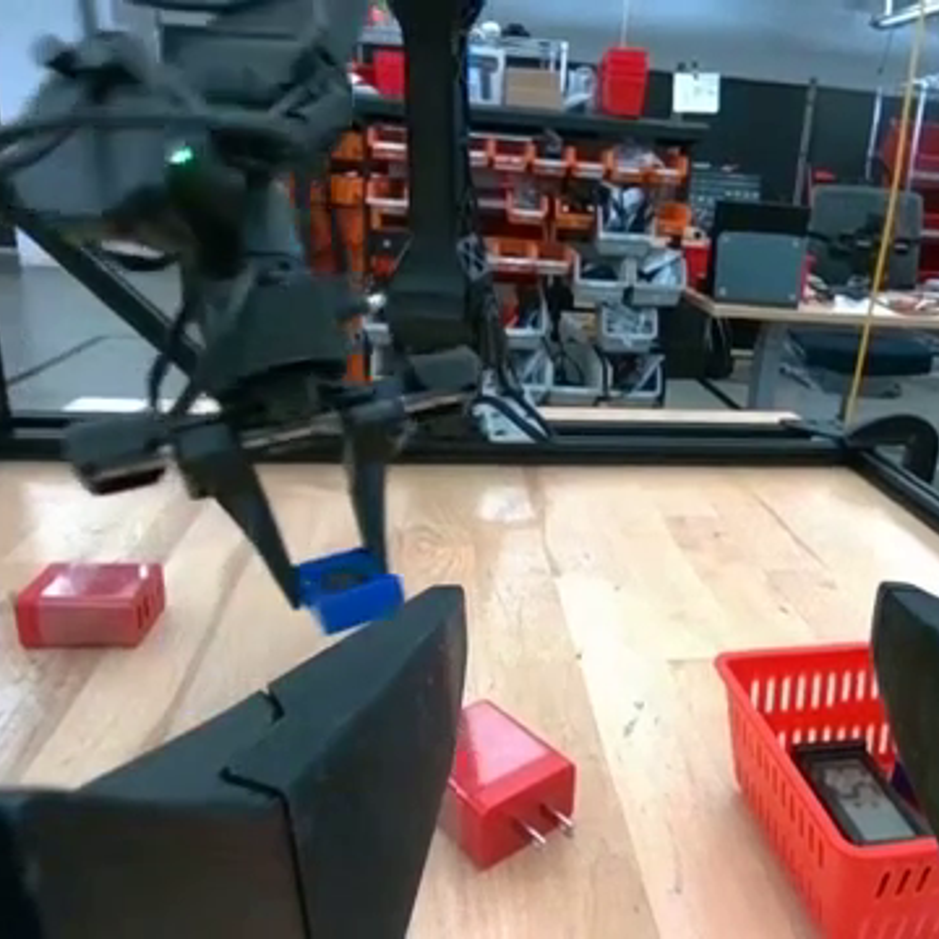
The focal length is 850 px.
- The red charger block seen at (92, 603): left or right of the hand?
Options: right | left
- left
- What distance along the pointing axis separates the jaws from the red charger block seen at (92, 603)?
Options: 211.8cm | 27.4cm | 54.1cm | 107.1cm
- 27.4cm
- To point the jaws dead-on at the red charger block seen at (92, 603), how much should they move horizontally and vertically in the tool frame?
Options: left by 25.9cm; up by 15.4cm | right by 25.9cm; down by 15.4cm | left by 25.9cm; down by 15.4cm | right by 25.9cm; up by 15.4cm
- left by 25.9cm; down by 15.4cm
